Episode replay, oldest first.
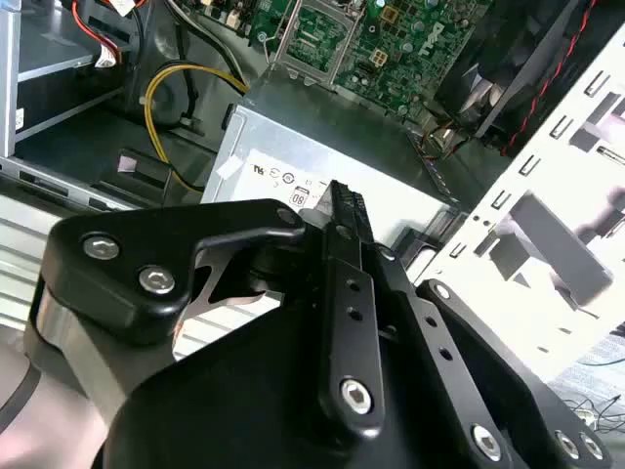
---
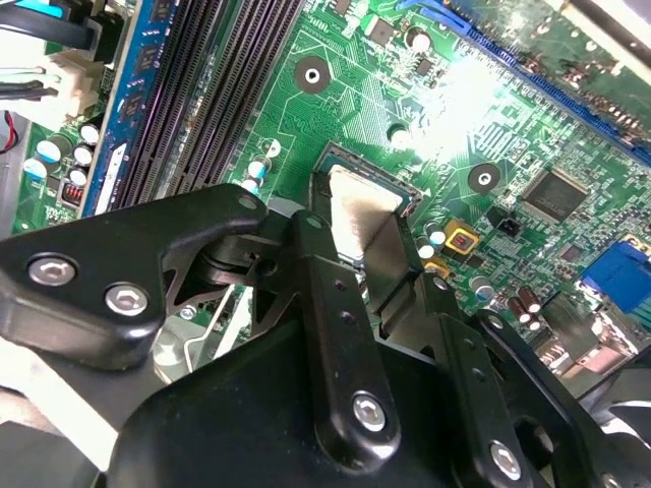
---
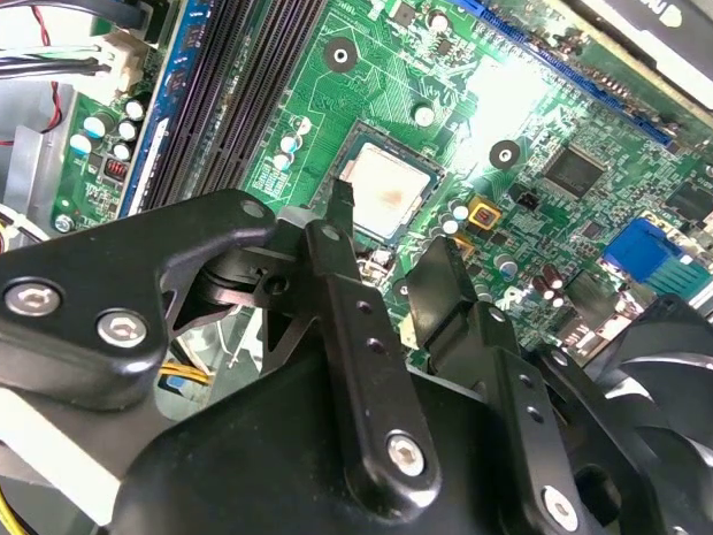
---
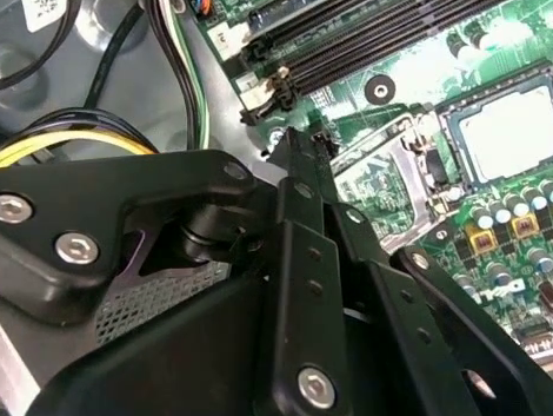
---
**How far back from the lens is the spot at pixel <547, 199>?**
19.5 centimeters

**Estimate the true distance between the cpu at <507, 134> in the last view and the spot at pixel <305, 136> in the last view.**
8.0 centimeters

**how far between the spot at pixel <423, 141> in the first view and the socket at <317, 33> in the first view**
12.0 centimeters

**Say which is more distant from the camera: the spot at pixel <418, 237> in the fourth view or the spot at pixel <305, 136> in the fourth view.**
The spot at pixel <418, 237> in the fourth view

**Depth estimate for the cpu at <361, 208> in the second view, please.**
15.4 centimeters

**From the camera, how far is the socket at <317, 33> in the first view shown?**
30.5 centimeters

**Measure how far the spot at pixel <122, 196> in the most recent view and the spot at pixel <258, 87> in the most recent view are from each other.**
8.4 centimeters

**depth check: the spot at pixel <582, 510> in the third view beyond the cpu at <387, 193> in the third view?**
No

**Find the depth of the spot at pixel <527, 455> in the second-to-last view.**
7.5 centimeters

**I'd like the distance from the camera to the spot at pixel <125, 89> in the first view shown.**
33.4 centimeters

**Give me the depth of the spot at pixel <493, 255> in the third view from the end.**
17.2 centimeters

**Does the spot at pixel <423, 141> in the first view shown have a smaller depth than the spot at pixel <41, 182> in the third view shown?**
No

